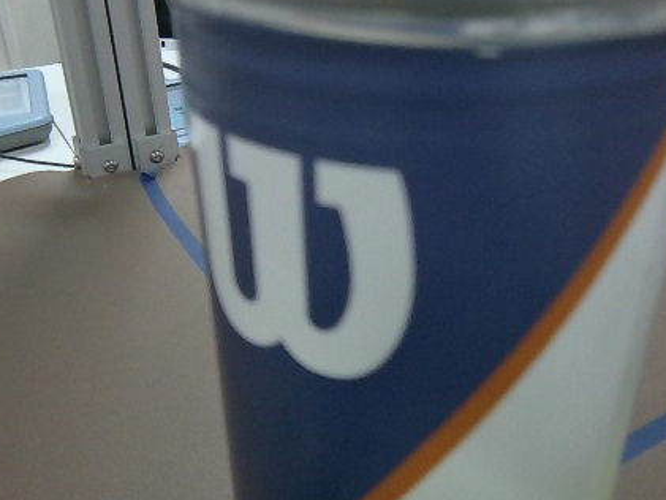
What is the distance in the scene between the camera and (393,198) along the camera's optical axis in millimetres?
78

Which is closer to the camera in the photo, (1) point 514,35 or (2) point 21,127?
(1) point 514,35

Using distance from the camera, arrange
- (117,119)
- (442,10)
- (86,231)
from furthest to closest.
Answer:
(117,119), (86,231), (442,10)

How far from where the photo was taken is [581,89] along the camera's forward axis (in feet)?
0.26

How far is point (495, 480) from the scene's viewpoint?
9.6cm

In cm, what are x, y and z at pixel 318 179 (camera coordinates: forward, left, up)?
(7.9, 0.2, 0.8)

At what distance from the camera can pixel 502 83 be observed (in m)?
0.07

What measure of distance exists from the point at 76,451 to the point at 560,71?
0.28 meters

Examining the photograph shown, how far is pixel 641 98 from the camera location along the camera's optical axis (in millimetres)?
87

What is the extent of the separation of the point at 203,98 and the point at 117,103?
1.489ft

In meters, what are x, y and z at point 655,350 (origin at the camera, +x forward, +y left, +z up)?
(0.348, -0.156, -0.049)

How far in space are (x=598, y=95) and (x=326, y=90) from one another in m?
0.03

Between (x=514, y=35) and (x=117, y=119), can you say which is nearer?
(x=514, y=35)

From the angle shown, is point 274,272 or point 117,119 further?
point 117,119

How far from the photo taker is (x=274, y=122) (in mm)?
80

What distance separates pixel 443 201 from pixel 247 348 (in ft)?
0.11

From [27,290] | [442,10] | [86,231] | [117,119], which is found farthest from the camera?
[117,119]

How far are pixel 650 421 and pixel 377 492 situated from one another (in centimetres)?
25.4

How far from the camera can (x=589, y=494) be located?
4.35 inches

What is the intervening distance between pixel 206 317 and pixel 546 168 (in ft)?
1.06

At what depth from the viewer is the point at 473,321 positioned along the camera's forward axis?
84mm

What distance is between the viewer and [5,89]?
3.153 feet

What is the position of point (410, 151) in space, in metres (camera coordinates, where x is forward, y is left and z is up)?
(0.076, -0.008, 0.010)
